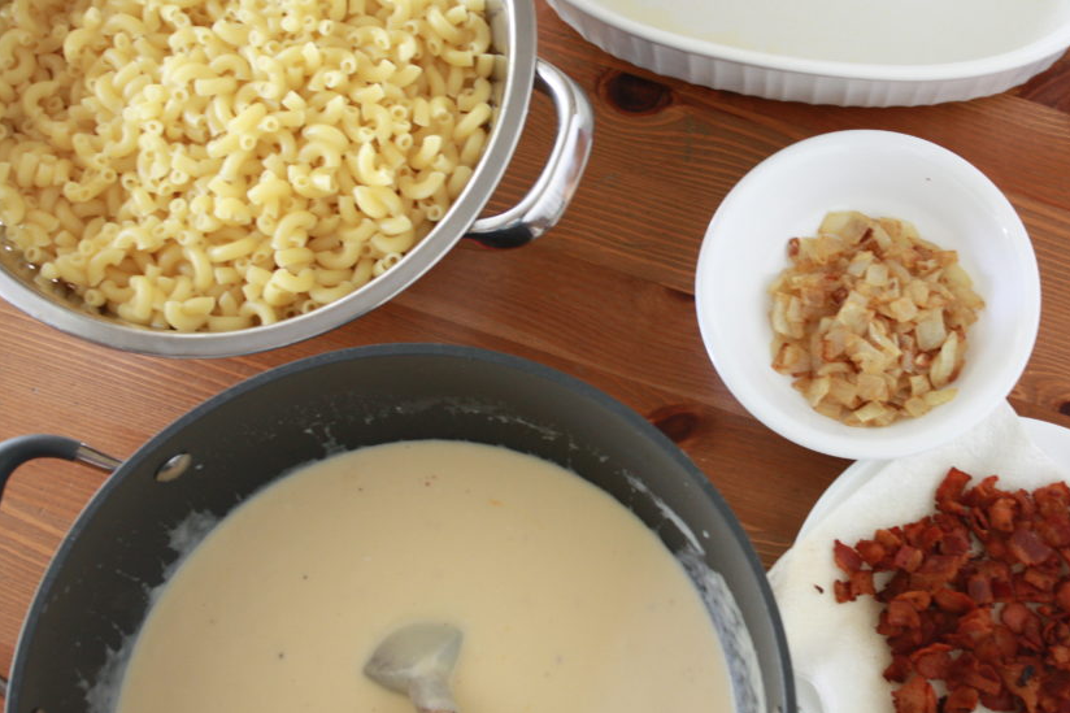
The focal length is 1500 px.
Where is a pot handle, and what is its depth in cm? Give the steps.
Position in the image: (553, 172)
Edge pixels: (510, 248), (581, 88)
Size in the image = √((581 − 510)² + (248 − 88)²) = 175 px
True size ≈ 7.4 cm
Depth = focal length × true size / size in the image = 1500 × 7.4 / 175 = 63.4 cm
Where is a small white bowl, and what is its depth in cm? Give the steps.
Position in the image: (871, 194)
Edge pixels: (696, 270), (1039, 283)
Size in the image = √((1039 − 696)² + (283 − 270)²) = 343 px
True size ≈ 16.1 cm
Depth = focal length × true size / size in the image = 1500 × 16.1 / 343 = 70.4 cm
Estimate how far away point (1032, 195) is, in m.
0.738
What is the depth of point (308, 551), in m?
0.668
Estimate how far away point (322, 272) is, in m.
0.655
